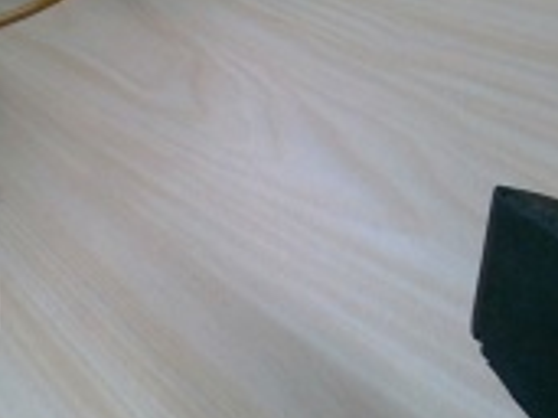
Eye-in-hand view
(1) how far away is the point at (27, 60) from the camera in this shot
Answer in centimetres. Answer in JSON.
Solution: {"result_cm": 32.1}
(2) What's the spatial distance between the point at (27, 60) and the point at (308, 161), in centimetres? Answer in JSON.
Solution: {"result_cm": 15.6}
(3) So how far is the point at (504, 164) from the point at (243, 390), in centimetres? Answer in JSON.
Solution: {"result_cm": 10.8}
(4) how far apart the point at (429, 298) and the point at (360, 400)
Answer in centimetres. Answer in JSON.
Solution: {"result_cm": 3.6}
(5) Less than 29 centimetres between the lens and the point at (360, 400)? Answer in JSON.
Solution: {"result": true}
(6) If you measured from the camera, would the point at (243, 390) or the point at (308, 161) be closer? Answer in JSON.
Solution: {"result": "point at (243, 390)"}
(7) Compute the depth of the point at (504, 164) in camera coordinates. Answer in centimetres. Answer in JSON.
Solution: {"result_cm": 23.6}
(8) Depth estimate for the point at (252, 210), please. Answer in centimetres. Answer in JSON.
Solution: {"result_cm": 24.4}
